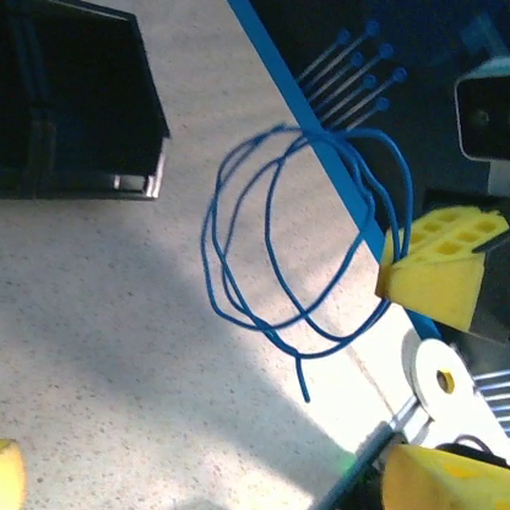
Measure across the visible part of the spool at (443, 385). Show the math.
Real size ≈ 11.5 cm
Opposite edges: (419, 346), (461, 414)
Size in the image = √((461 − 419)² + (414 − 346)²) = 80 px
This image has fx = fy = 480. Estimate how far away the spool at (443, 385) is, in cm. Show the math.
Depth = focal length × real size ÷ size in the image = 480 × 11.5 ÷ 80 = 69.0 cm
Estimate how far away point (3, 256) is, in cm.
40.9
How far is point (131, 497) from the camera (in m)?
0.40
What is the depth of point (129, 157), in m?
0.49
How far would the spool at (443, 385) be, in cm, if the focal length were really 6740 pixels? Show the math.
Depth = focal length × real size ÷ size in the image = 6740 × 11.5 ÷ 80 = 968.9 cm
